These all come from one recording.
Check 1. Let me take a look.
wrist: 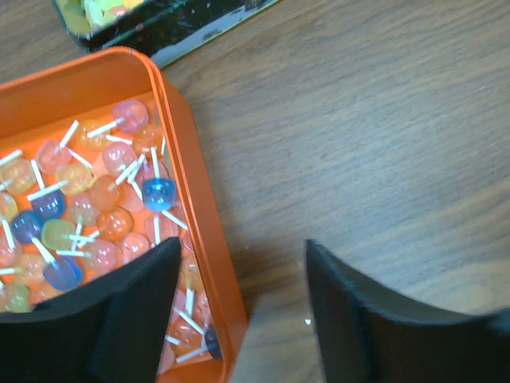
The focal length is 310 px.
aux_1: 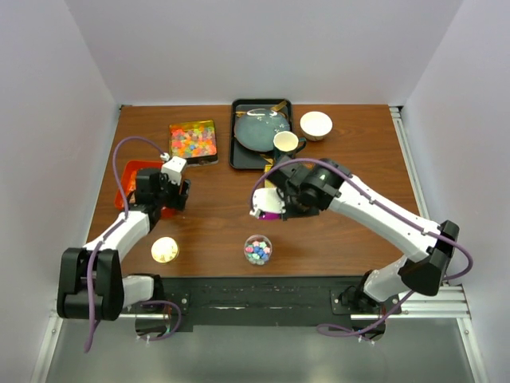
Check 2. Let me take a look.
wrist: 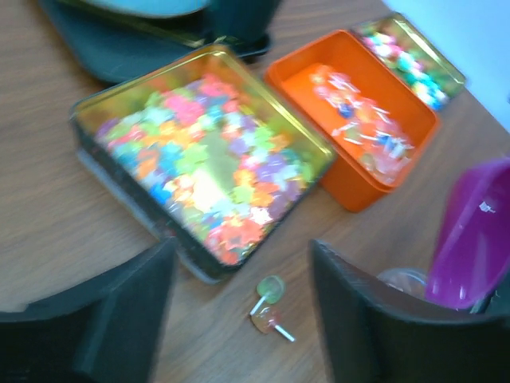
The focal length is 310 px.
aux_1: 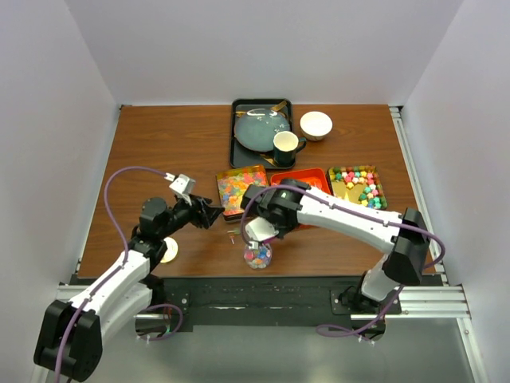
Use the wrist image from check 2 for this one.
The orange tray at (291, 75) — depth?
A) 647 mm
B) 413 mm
B
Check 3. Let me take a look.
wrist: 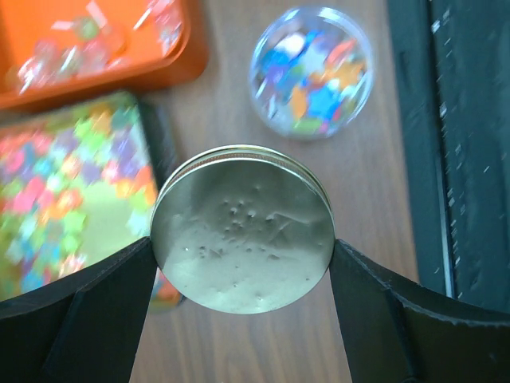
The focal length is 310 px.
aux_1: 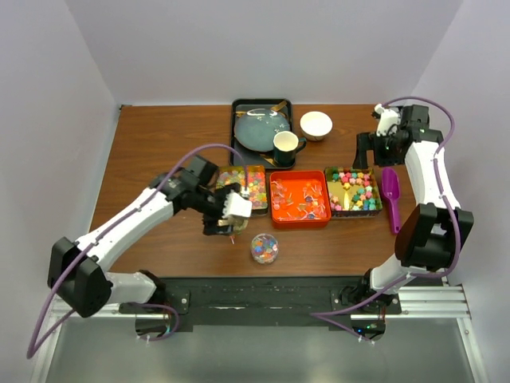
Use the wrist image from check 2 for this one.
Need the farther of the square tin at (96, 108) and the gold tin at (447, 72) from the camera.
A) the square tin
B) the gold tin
B
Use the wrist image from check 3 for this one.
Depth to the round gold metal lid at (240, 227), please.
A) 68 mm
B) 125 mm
B
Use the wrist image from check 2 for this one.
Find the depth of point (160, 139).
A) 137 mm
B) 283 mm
B
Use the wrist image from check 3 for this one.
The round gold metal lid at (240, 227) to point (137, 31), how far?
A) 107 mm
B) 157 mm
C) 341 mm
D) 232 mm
D
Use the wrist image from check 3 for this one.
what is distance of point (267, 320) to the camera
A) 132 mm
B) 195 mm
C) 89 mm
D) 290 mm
D
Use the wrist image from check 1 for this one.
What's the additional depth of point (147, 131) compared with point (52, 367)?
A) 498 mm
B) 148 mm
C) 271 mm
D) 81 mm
B
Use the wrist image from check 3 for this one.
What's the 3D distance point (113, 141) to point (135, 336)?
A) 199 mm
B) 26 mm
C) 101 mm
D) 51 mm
A
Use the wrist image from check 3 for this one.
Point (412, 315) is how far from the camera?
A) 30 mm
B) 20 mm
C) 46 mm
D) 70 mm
D
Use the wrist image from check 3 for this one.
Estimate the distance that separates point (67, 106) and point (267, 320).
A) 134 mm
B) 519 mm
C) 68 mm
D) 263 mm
D
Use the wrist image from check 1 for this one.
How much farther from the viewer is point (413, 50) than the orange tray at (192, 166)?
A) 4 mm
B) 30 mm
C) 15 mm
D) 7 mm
B
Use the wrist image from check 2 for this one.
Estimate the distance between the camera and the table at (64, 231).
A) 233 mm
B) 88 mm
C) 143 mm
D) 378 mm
A
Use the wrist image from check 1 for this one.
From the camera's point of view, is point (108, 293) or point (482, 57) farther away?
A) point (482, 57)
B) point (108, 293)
A
